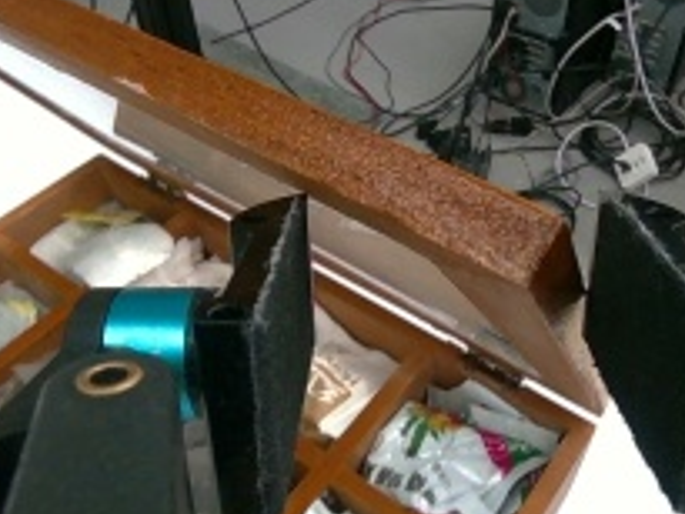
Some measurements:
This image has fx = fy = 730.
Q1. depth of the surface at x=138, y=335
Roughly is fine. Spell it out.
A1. Nine centimetres

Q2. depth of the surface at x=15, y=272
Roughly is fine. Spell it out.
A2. Thirty-one centimetres

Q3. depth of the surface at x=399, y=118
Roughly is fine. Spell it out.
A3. One hundred sixty-one centimetres

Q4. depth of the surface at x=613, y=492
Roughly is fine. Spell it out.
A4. Twenty-eight centimetres

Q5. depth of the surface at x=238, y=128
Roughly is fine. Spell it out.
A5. Thirteen centimetres

